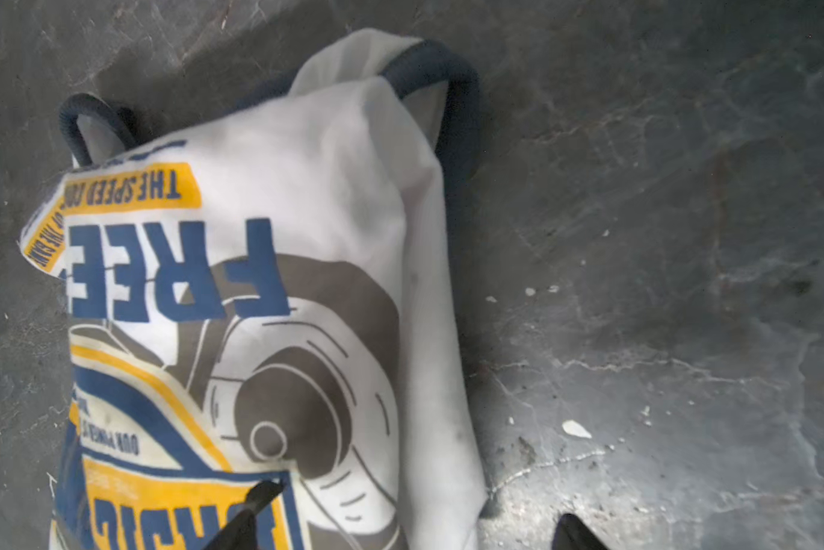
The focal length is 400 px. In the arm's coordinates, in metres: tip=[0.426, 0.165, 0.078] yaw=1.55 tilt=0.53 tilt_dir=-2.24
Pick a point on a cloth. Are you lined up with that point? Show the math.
Cloth: pixel (249, 252)
Where the gripper would land: (478, 415)
Error right in the picture ≈ -0.056 m
Error up in the picture ≈ 0.058 m
Picture right, in the arm's axes = (cos(yaw), sin(yaw)) = (cos(1.55), sin(1.55)) = (0.021, 1.000)
Picture up, in the arm's axes = (-sin(yaw), cos(yaw)) = (-1.000, 0.021)
Move = error right × picture right + error up × picture up = -0.056 × (0.021, 1.000) + 0.058 × (-1.000, 0.021) = (-0.059, -0.055) m
New position = tip + move = (0.426, 0.165) + (-0.059, -0.055) = (0.367, 0.110) m
Distance to move = √((-0.059)² + (-0.055)²) = 0.081 m
Lined up (within 0.02 m)? 0.081 ≥ 0.02, so no
